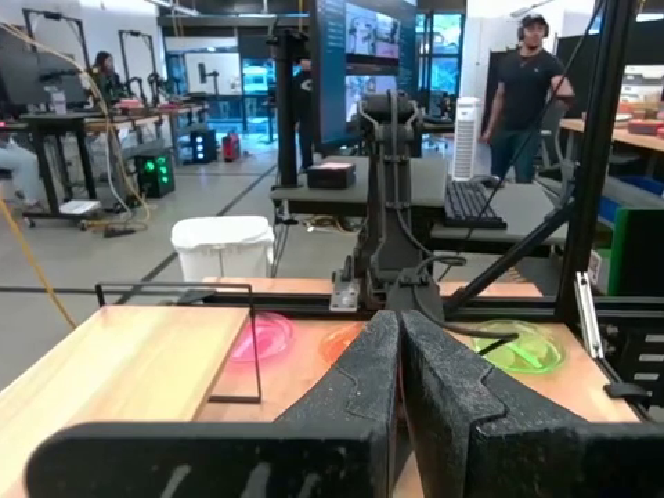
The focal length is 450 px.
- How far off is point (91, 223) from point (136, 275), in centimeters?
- They're about 127 cm apart.
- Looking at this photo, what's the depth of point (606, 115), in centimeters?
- 65 cm, roughly.
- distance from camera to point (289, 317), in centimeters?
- About 85 cm.
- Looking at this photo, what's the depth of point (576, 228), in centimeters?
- That's 74 cm.
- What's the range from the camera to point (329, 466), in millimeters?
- Estimated at 36 mm.
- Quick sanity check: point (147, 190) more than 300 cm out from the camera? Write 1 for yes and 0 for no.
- 1
